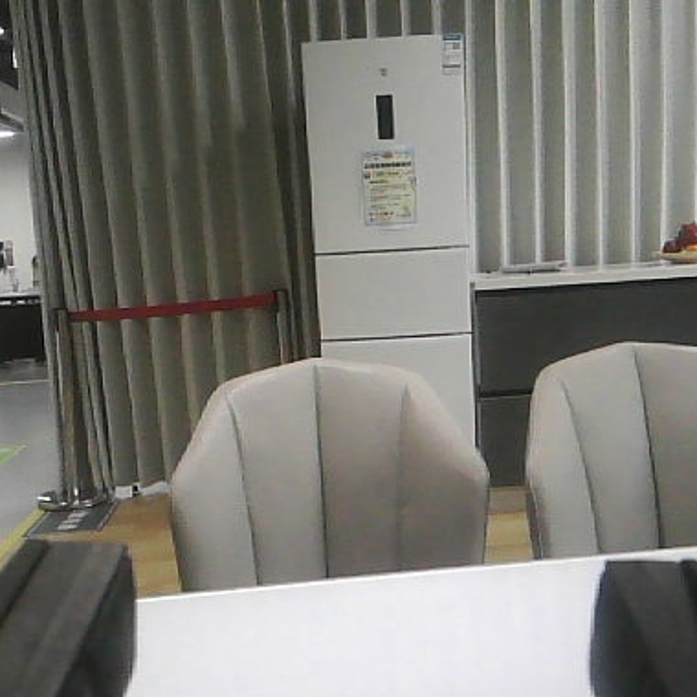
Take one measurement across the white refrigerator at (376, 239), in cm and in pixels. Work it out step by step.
Physical span ~ 55.5 cm
Edge pixels: (316, 242), (469, 236)
Apparent span = sqrt((469 - 316)**2 + (242 - 236)**2) = 153 px
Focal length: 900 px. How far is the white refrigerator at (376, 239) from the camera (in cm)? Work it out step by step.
Depth = focal length * physical span / apparent span = 900 * 55.5 / 153 = 326.5 cm
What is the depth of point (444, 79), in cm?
319.0
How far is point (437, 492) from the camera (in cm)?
136.4
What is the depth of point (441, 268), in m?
3.296
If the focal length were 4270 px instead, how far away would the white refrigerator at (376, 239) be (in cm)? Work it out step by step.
Depth = focal length * physical span / apparent span = 4270 * 55.5 / 153 = 1548.9 cm
